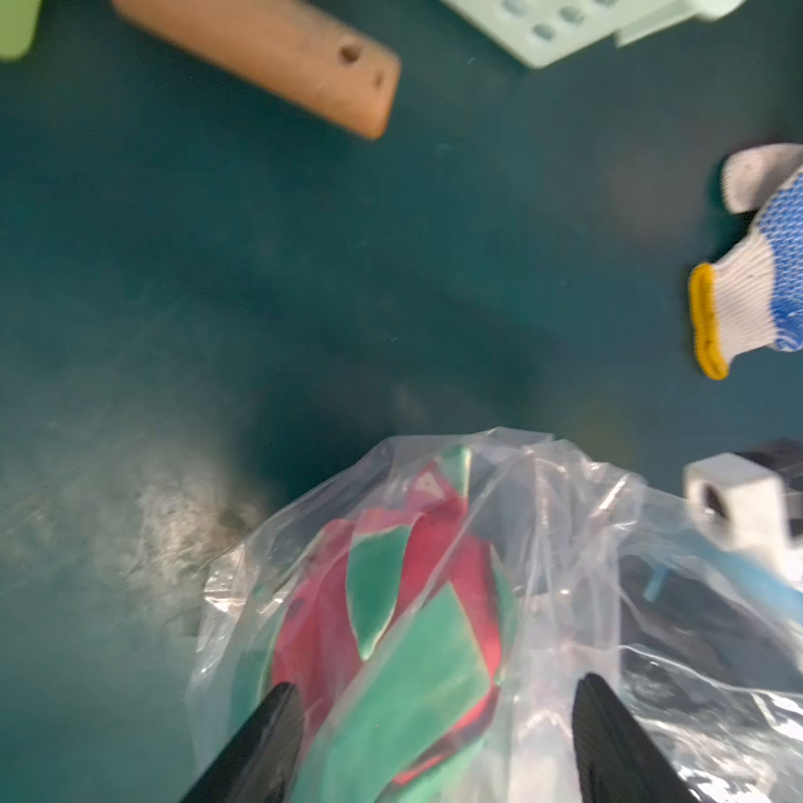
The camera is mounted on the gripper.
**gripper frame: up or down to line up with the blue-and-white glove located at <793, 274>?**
Up

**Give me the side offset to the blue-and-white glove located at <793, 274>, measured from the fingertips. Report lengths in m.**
Right by 0.211 m

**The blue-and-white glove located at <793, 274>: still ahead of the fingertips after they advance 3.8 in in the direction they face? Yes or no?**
Yes

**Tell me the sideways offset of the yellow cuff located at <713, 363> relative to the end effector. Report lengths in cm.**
Right by 17.9 cm

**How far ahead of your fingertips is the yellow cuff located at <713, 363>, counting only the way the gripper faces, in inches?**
8.4 in

